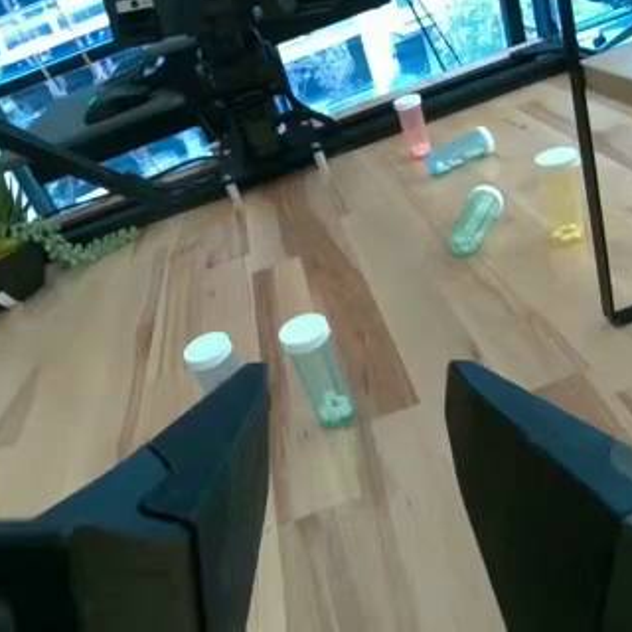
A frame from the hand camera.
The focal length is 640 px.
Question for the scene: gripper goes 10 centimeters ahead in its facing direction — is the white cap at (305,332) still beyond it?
Yep.
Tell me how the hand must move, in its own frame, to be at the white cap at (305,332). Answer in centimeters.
Left: 1.3 centimeters, then down: 8.8 centimeters, then forward: 20.5 centimeters.
